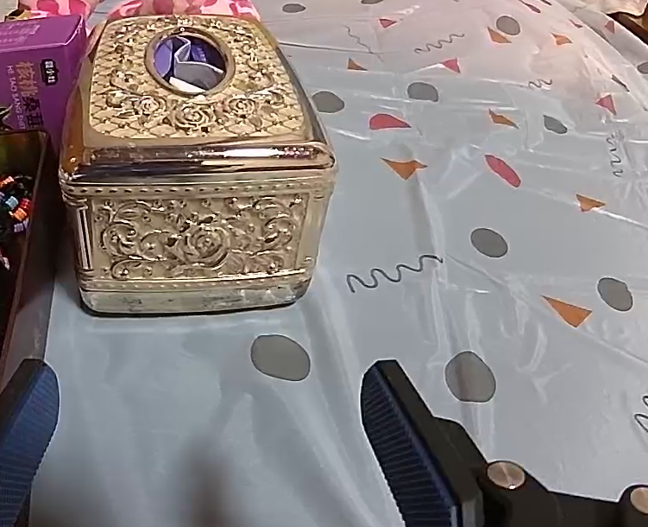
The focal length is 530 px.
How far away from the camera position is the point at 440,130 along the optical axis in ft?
1.40

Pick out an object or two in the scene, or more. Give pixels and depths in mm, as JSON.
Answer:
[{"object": "table", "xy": [522, 225], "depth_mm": 358}]

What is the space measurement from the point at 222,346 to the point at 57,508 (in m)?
0.11

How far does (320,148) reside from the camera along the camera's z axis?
0.717 feet

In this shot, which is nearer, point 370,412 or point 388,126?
point 370,412

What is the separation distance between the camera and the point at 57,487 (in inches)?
7.15

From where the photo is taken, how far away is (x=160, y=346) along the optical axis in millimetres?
243

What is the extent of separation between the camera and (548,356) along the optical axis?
277mm

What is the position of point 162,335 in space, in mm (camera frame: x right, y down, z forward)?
(-77, 36, 247)

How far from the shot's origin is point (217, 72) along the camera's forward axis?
9.70 inches

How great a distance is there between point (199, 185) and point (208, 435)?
0.10 meters

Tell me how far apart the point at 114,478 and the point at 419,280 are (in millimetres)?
195

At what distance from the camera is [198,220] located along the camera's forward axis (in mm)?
214

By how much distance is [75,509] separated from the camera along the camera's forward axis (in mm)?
177

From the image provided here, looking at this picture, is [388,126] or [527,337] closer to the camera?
[527,337]

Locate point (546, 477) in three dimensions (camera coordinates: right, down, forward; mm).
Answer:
(109, 100, 222)

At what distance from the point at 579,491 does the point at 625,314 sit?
138 millimetres

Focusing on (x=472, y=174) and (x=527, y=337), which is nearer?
(x=527, y=337)
